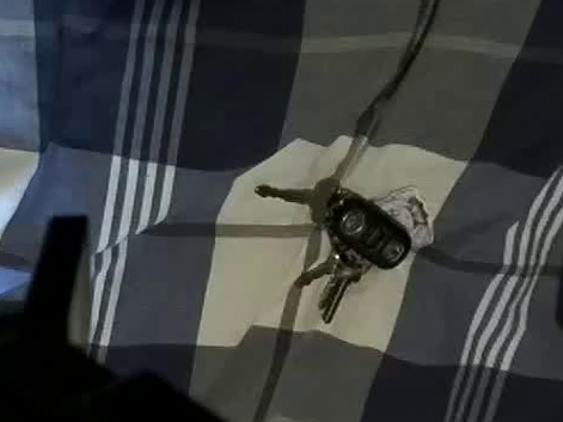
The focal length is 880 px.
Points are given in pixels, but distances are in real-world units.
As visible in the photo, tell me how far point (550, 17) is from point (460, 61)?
5.3cm

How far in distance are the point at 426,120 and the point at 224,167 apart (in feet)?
0.42

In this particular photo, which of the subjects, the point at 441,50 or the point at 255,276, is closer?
the point at 441,50

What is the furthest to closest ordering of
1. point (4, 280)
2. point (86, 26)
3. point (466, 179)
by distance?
point (466, 179)
point (4, 280)
point (86, 26)

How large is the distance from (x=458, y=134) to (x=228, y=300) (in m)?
0.18

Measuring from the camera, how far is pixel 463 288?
61.5cm

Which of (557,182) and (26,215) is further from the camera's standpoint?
(557,182)

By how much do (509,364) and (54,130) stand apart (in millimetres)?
359

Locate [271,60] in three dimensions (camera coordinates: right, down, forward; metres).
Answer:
(-0.006, -0.084, 0.487)

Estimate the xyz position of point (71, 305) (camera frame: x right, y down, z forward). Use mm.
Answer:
(-31, 14, 127)

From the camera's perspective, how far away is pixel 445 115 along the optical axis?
54.5 centimetres

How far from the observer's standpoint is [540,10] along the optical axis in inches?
20.11

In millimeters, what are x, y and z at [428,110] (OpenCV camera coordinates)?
(87, -61, 544)

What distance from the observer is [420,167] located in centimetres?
57.5

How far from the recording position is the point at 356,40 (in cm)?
49.8

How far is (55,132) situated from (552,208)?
322 millimetres

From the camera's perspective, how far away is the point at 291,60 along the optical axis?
1.605ft

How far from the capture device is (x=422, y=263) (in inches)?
23.81

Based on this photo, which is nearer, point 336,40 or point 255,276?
point 336,40

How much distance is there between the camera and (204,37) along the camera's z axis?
473 mm

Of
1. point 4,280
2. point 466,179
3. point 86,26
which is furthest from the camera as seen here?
point 466,179

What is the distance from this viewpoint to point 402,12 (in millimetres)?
501

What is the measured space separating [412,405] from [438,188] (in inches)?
6.39
